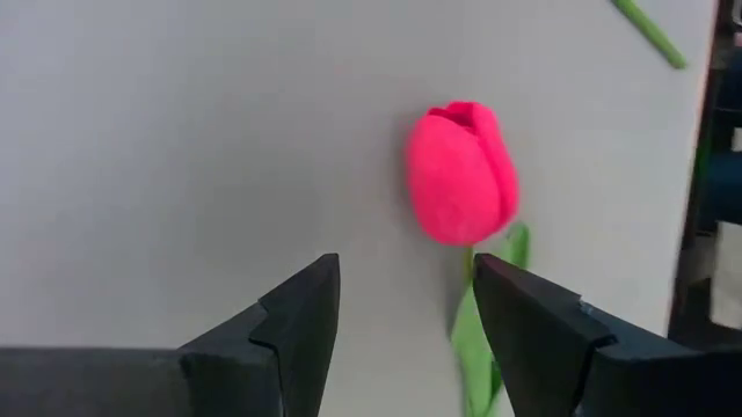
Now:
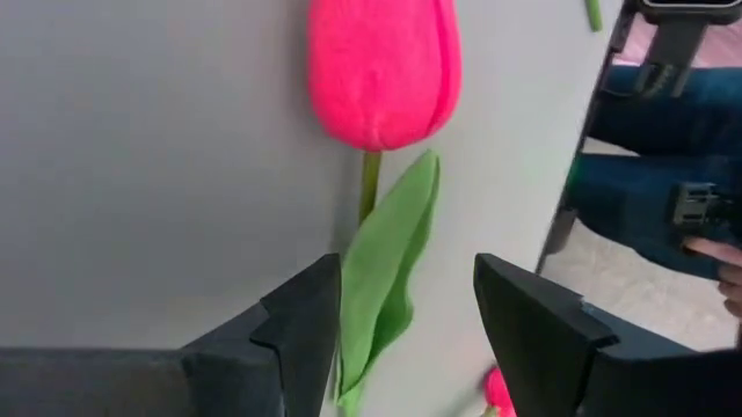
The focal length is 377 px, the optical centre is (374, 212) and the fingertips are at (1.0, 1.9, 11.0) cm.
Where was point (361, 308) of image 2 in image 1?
[476, 357]
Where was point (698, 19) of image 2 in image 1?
out of view
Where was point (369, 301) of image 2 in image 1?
[480, 351]
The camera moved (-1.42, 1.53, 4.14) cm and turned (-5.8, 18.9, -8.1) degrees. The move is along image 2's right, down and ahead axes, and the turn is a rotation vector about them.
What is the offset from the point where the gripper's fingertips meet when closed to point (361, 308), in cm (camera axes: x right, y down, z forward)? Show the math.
Same point in image 1: (476, 357)
Lens distortion: small
Without the rotation = (476, 357) rotated by (5.8, -18.9, 8.1) degrees = (331, 315)
Disparity in x = 331 - 361 = -30 px
Pixels from centre = 331 - 374 = -43 px
Depth = (focal length * move right - pixels from centre * move ahead) / disparity = (377 * (-1.42) - (-43) * 4.14) / (-30) = (-535.34 - (-178.02)) / (-30) = -357.32 / (-30) = 11.9 cm
Right of the camera = (x - centre x) * depth / focal length = (361 - 374) * 11.9 / 377 = -0.4 cm
Down from the camera = (y - centre y) * depth / focal length = (308 - 212) * 11.9 / 377 = 3.0 cm
From the fingertips = (right, down, depth) - fingertips = (-0.4, 3.0, 11.9) - (1.0, 1.9, 11.0) = (-1.4, 1.1, 0.9) cm
Is that point where the fingertips would close? maybe
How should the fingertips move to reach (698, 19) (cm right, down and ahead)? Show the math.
Same point in image 1: out of view, so can't triangulate
Depth ≈ 18.9 cm
Right of the camera ≈ 16.5 cm
Down from the camera ≈ -9.8 cm
From the fingertips = (right, down, depth) - fingertips = (16.5, -9.8, 18.9) - (1.0, 1.9, 11.0) = (15.5, -11.7, 7.9) cm
Is that point where the fingertips would close? no
